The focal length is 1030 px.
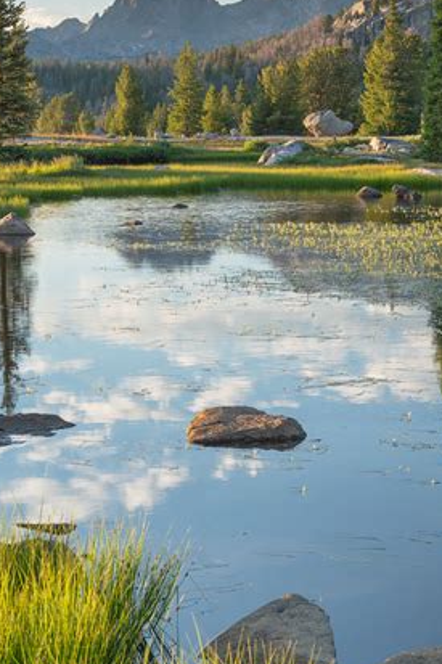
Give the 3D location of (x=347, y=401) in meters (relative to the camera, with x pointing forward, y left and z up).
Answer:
(11.53, -1.42, -0.76)

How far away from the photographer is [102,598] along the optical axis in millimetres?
5713

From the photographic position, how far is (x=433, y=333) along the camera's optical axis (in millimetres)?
15109

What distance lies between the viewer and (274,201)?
4179 cm

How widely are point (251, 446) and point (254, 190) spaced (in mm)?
38456

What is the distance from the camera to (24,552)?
6.74m

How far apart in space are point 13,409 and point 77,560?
570 cm

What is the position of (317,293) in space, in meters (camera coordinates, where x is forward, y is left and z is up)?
(18.99, -1.79, 0.72)

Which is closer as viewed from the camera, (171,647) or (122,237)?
(171,647)

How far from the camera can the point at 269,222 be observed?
3276 centimetres

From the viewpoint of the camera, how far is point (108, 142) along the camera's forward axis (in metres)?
78.0

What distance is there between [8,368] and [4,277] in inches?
320

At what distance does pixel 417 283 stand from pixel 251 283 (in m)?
3.23

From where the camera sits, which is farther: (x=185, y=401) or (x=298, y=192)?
(x=298, y=192)

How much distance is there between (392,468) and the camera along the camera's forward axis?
9.21 meters

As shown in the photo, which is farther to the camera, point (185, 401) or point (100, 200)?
point (100, 200)

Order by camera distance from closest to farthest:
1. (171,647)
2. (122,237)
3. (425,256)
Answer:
(171,647) < (425,256) < (122,237)

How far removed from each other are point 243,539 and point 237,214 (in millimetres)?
28626

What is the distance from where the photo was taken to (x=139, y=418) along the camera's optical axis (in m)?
11.0

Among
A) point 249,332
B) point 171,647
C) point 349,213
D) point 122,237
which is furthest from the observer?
point 349,213

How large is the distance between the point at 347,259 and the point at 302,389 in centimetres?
1152

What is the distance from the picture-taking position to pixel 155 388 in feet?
40.3

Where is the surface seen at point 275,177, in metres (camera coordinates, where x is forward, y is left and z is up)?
(49.92, -2.68, 7.57)
